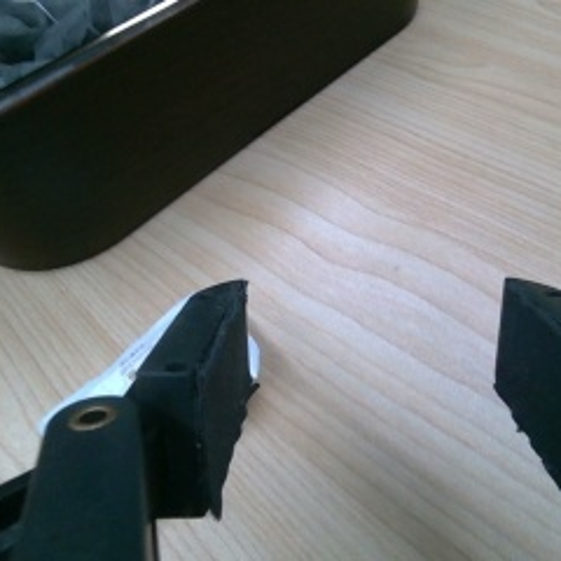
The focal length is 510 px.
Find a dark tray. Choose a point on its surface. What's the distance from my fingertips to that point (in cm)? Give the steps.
Where the fingertips would meet: pixel (371, 309), depth ≈ 11.2 cm
Dark tray: pixel (47, 167), depth ≈ 15.7 cm
Ahead = object depth − fingertip depth = 15.7 − 11.2 = 4.5 cm
Right of the fingertips ≈ -9.7 cm
Down from the fingertips ≈ -4.2 cm
Total distance = √(ahead² + right² + down²) = √(4.5² + (-9.7)² + (-4.2)²) = 11.5 cm
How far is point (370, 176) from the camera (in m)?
0.200
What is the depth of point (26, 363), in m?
0.168
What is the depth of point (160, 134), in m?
0.180
